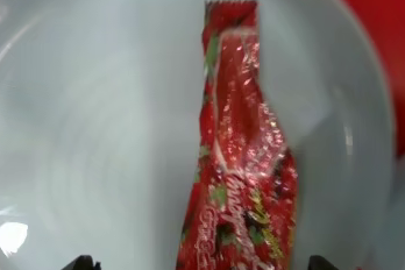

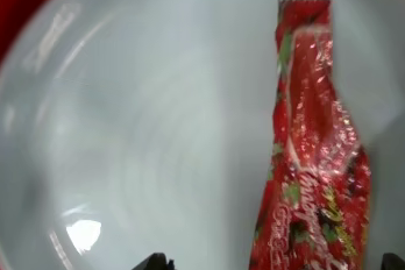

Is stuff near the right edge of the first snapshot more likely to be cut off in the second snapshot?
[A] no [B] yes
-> B
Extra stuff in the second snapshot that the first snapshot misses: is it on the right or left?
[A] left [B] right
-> A
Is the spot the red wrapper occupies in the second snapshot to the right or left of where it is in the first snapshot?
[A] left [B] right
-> B
